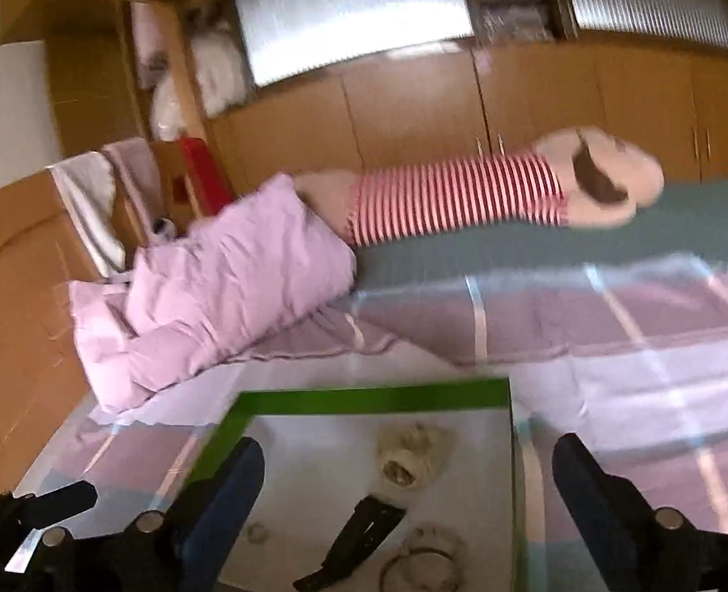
| the striped bed sheet at (702, 378) depth value | 289 mm |
| camera range to the spot at pixel (169, 316) | 608 mm |
| farther object (the spot at pixel (653, 227) | the spot at pixel (544, 392)) | The spot at pixel (653, 227) |
| depth at the spot at pixel (212, 294) | 609 mm |
